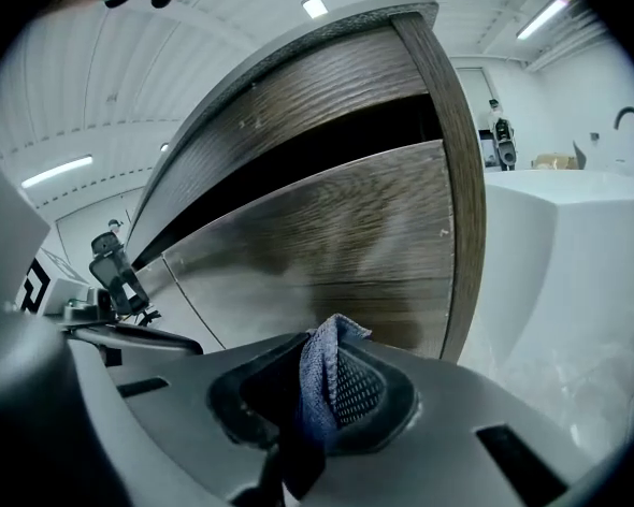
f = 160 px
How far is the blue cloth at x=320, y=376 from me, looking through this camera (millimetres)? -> 79 mm
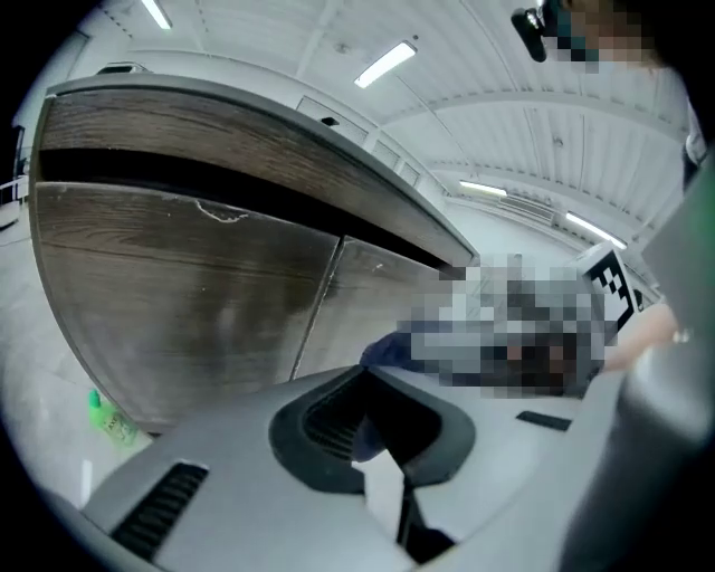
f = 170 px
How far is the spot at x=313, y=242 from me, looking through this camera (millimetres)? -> 179 mm
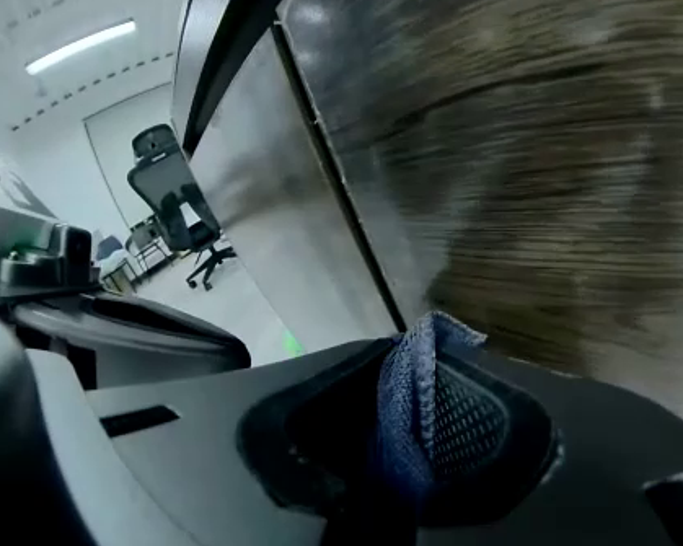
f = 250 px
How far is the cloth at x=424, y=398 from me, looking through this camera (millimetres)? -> 85 mm
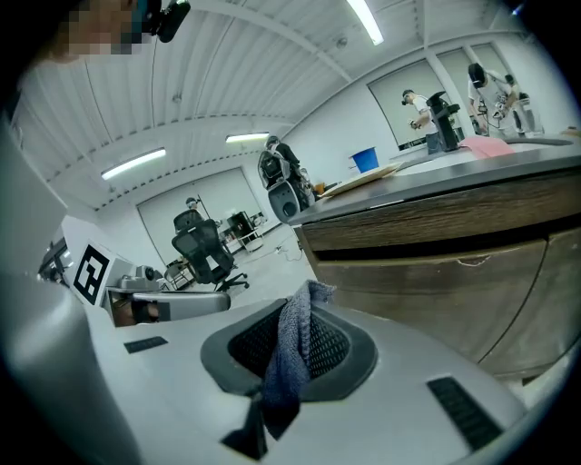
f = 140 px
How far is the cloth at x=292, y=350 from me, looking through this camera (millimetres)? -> 73 mm
